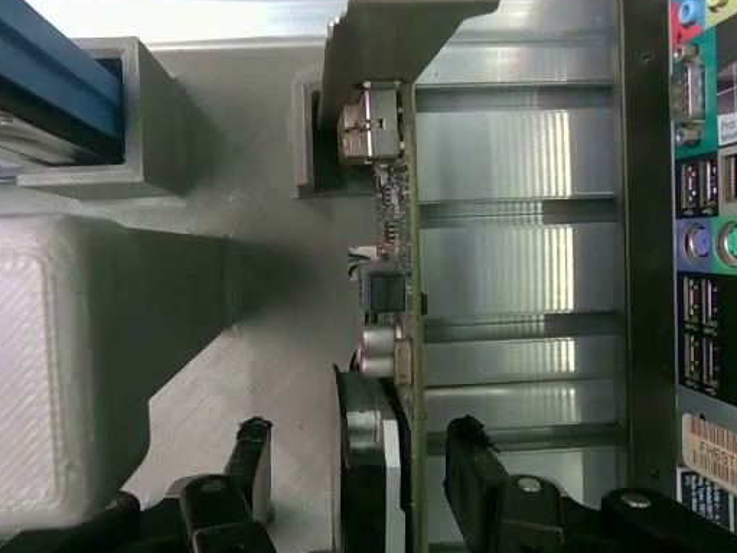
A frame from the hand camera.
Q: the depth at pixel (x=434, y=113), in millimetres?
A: It's roughly 195 millimetres from the lens.
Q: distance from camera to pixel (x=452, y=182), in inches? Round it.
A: 8 inches from the camera.
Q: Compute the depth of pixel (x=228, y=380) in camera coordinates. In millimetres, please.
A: About 189 millimetres.
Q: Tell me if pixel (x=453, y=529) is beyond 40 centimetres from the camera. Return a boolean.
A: false
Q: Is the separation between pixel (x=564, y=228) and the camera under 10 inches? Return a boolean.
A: true
